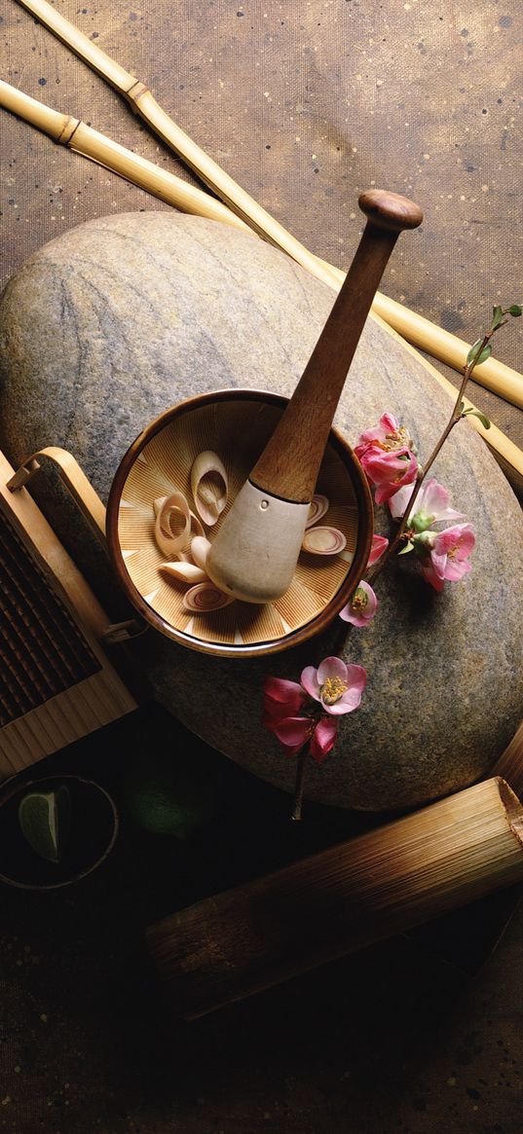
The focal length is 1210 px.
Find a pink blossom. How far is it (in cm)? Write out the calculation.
Position in the image: (305, 733)
Endpoints: (266, 726), (335, 740)
Span in pixels = √((335 - 266)² + (740 - 726)²) = 70 px
Actual span ≈ 3.3 cm
Distance = focal length × actual span / span in pixels = 1210 × 3.3 / 70 = 57.0 cm
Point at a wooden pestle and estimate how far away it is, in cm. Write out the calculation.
Position in the image: (304, 427)
Endpoints: (236, 598), (396, 197)
Span in pixels = √((396 - 236)² + (598 - 197)²) = 432 px
Actual span ≈ 18.4 cm
Distance = focal length × actual span / span in pixels = 1210 × 18.4 / 432 = 51.5 cm
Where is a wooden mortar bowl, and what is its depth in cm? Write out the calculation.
Position in the image: (239, 456)
Endpoints: (145, 428), (322, 628)
Span in pixels = √((322 - 145)² + (628 - 428)²) = 267 px
Actual span ≈ 11.9 cm
Distance = focal length × actual span / span in pixels = 1210 × 11.9 / 267 = 53.9 cm
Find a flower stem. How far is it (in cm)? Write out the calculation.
Position in the image: (432, 457)
Endpoints: (371, 582), (501, 323)
Span in pixels = √((501 - 371)² + (582 - 323)²) = 290 px
Actual span ≈ 13.4 cm
Distance = focal length × actual span / span in pixels = 1210 × 13.4 / 290 = 55.9 cm
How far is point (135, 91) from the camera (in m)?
0.74
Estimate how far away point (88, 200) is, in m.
0.75
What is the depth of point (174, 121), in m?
0.76
